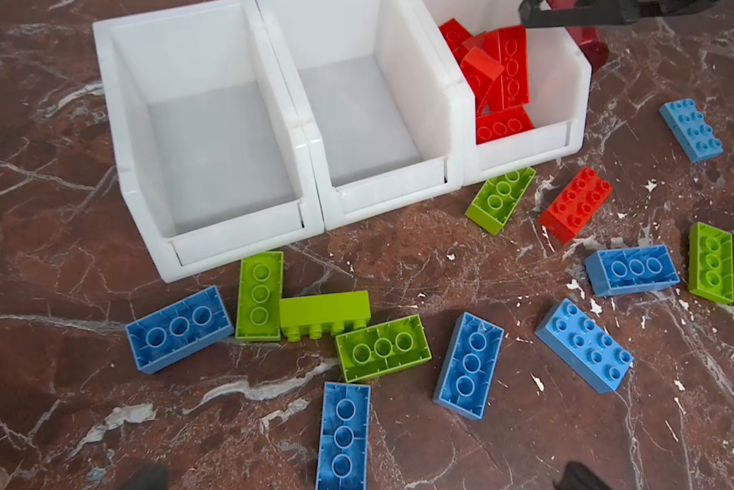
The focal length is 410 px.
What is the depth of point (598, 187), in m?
0.37
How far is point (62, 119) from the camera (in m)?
0.36
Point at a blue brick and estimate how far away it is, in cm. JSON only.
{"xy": [191, 323], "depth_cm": 29.6}
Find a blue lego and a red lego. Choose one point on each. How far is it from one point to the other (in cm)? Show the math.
Blue lego: at (469, 366), depth ≈ 30.5 cm
Red lego: at (571, 210), depth ≈ 35.7 cm
Offset in the image plane ≈ 15.2 cm
Depth offset = 35.7 − 30.5 = 5.2 cm
Straight-line distance = √(offset in the image plane² + depth offset²) = √(15.2² + 5.2²) = 16.1 cm
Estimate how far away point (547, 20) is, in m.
0.28
